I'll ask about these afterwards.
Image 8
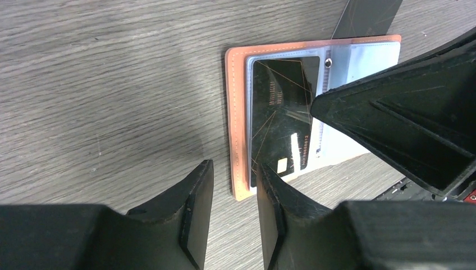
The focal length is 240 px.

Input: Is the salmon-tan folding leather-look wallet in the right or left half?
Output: right
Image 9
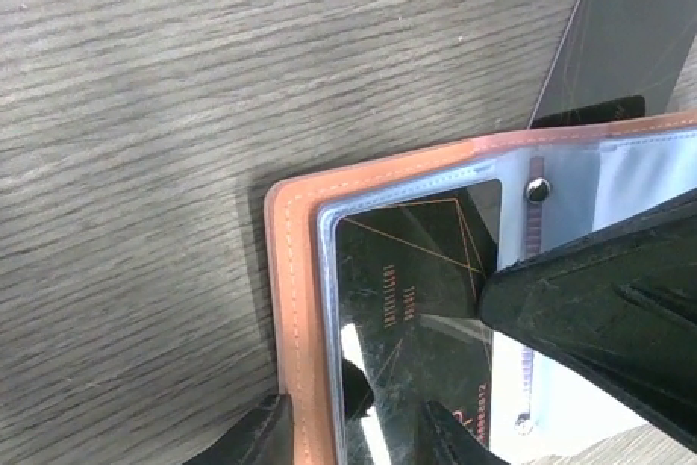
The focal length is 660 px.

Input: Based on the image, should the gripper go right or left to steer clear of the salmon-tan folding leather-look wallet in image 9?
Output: left
